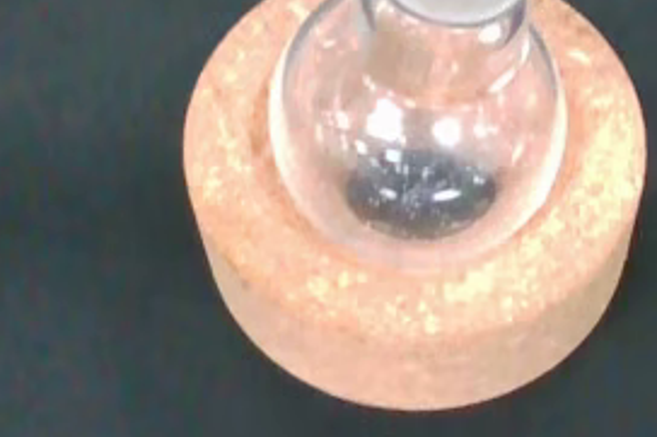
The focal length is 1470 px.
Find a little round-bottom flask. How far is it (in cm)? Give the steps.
Position in the image: (419, 107)
Edges: (298, 33), (537, 33)
Span in the image = 537 - 298 = 239 px
True span ~ 3.9 cm
Distance = focal length * true span / span in the image = 1470 * 3.9 / 239 = 24.0 cm
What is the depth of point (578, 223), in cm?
24.7
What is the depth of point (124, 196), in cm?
27.6
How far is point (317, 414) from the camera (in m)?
0.259
